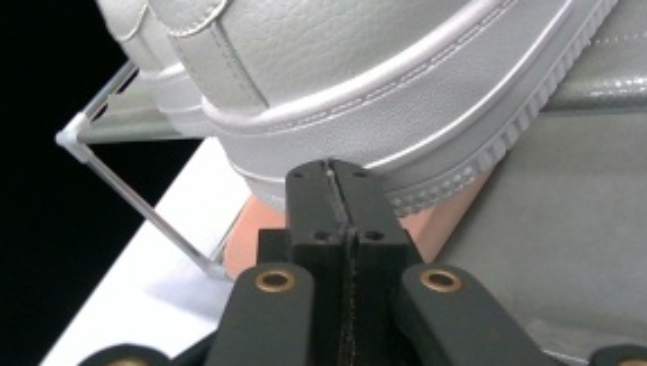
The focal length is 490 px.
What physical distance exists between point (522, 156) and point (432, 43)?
0.303 m

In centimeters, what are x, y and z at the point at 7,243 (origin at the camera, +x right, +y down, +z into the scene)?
(-71.4, 13.8, 104.9)

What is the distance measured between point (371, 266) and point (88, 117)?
1.126ft

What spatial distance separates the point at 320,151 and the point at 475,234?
25.1 centimetres

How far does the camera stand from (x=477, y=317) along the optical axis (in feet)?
0.212

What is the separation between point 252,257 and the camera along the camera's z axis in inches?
15.38

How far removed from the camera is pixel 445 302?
0.221 ft

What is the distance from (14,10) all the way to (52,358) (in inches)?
33.12

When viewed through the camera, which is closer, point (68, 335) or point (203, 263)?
point (203, 263)

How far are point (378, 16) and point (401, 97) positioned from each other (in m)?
0.020

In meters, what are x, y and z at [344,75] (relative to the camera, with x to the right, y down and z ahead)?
(0.004, -0.023, 0.106)

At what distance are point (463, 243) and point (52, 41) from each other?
1078 mm

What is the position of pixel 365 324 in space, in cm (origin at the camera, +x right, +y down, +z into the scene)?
(0.7, 2.3, 8.2)

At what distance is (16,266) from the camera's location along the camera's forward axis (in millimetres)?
1068

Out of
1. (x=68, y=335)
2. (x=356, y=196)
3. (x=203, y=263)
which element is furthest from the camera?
(x=68, y=335)

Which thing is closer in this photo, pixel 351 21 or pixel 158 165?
pixel 351 21

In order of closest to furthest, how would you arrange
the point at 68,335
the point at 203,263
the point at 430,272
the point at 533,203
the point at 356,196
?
the point at 430,272, the point at 356,196, the point at 533,203, the point at 203,263, the point at 68,335

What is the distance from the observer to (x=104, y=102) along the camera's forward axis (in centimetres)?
36.8

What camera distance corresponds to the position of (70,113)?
1115 millimetres

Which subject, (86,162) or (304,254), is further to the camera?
(86,162)

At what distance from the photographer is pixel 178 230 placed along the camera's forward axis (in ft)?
1.791

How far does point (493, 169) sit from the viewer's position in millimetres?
376

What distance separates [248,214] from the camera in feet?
1.433
